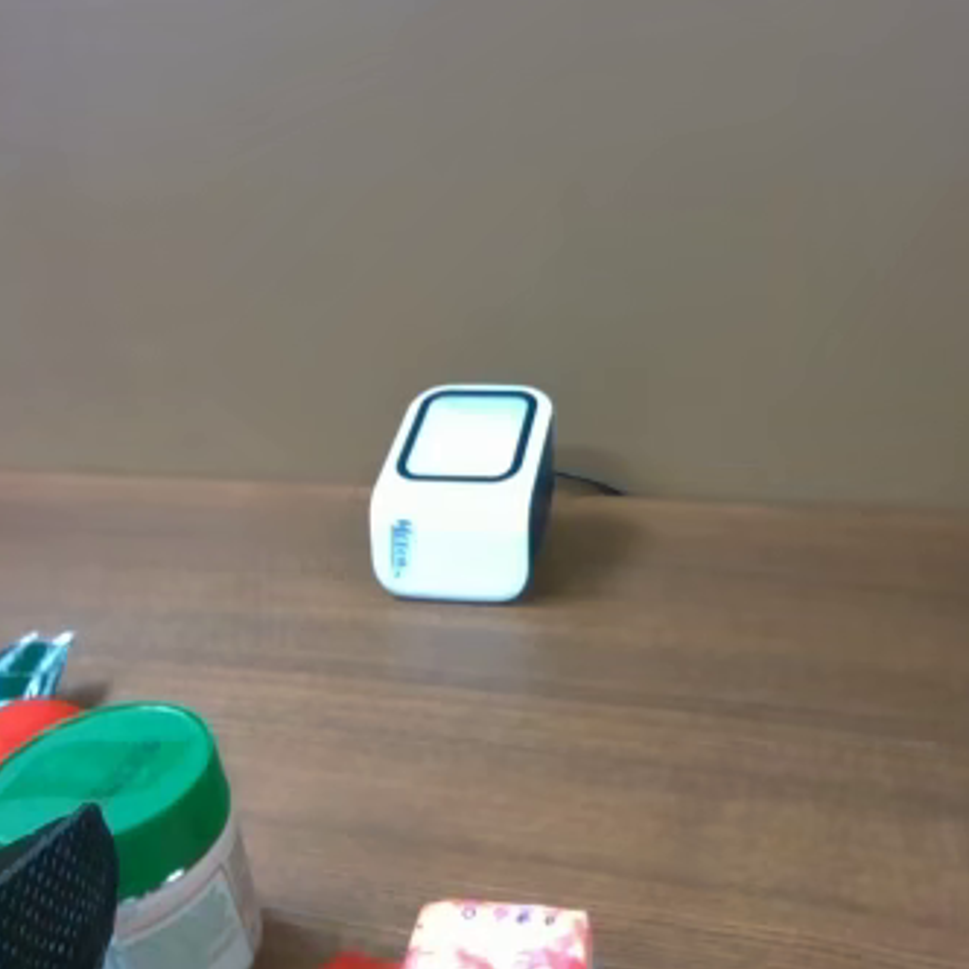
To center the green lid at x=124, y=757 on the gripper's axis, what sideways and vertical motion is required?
left: 13.4 centimetres, then down: 11.1 centimetres
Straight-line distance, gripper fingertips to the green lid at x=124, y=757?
23.1 centimetres
